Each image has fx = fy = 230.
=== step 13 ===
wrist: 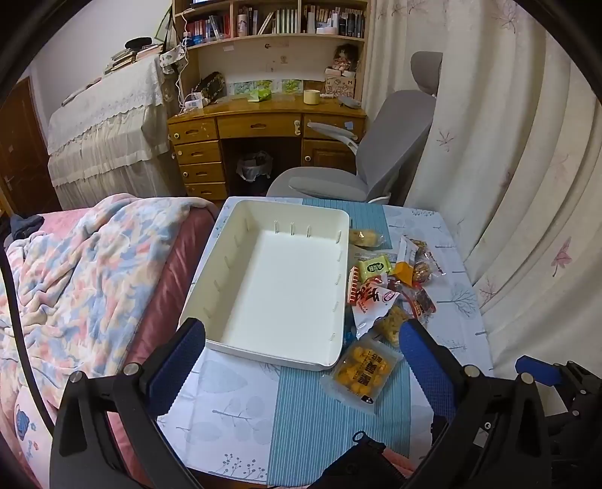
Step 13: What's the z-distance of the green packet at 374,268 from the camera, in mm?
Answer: 441 millimetres
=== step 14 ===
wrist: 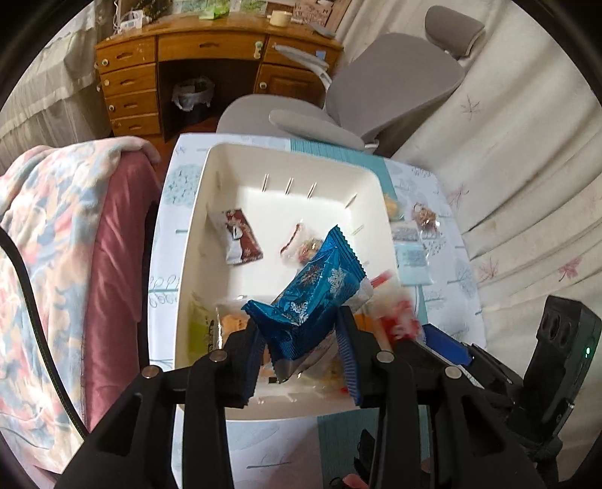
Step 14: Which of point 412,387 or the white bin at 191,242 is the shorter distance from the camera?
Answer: point 412,387
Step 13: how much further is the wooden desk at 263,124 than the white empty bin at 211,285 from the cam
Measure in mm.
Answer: 722 millimetres
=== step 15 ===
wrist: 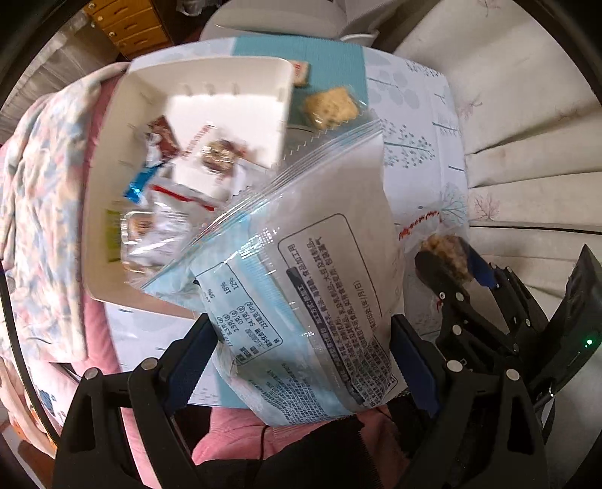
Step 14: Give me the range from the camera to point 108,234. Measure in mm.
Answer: 383 millimetres
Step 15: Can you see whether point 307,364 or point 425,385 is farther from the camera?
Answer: point 307,364
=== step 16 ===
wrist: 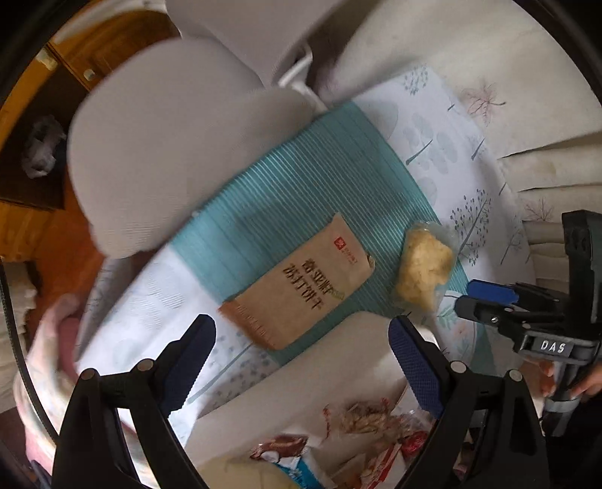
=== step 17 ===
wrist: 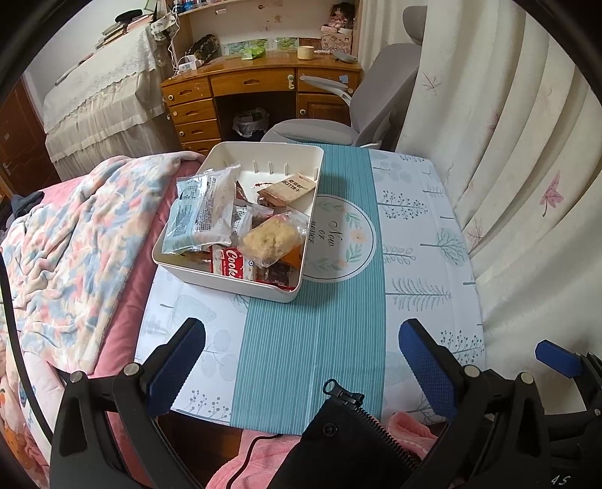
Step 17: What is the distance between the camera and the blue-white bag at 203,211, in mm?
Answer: 324 millimetres
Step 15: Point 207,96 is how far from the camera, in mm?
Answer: 256 millimetres
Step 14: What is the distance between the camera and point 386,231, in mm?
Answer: 294 millimetres
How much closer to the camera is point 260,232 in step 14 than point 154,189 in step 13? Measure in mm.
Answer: 986 millimetres
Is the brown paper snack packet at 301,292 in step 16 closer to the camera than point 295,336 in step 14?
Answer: no
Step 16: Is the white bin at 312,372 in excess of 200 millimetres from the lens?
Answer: no
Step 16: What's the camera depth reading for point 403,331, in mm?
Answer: 92 millimetres
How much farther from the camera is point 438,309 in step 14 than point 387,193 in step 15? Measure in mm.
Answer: 70 millimetres
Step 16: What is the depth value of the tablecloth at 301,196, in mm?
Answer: 180 millimetres
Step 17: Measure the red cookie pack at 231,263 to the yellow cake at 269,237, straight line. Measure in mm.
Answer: 76 millimetres
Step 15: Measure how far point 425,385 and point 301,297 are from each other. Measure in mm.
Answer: 56 millimetres
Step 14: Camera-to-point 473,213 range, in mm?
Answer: 448 millimetres
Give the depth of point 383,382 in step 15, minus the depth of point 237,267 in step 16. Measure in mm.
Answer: -78 millimetres
